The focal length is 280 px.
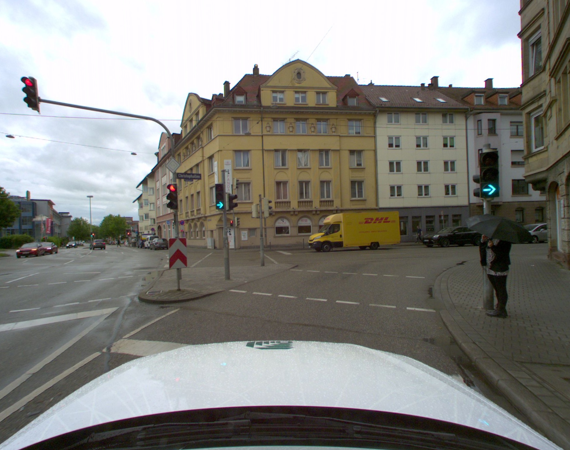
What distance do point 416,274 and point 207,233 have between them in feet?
82.2

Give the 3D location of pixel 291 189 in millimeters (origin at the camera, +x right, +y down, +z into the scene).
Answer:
(550, -3473, 28850)

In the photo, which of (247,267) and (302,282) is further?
(247,267)

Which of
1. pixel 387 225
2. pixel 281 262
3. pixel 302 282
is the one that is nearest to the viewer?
pixel 302 282

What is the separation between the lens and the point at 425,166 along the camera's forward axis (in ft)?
106

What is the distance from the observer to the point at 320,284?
851 cm

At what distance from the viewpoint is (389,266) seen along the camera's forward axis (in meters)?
12.0

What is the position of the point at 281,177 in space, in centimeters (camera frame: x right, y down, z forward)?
(-41, -471, 2875)

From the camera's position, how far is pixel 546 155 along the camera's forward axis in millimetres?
12533

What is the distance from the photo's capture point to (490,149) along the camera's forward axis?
539 cm

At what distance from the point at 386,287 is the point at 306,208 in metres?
21.3

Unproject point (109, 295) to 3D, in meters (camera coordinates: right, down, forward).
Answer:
(-4.65, 1.82, 7.15)

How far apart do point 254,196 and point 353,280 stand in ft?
67.4

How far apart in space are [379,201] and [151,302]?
92.2 ft

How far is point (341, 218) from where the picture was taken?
21479 mm

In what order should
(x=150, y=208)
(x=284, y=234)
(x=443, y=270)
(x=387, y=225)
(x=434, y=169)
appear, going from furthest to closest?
(x=150, y=208)
(x=434, y=169)
(x=284, y=234)
(x=387, y=225)
(x=443, y=270)

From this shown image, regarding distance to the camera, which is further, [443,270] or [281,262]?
[281,262]

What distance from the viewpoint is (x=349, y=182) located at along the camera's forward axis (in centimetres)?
3025

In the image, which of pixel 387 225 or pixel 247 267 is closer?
pixel 247 267

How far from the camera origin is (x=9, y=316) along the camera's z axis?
17.4 ft

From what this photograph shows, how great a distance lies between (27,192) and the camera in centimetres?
2413

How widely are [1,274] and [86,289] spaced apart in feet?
26.3

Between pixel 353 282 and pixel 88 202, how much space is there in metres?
60.4
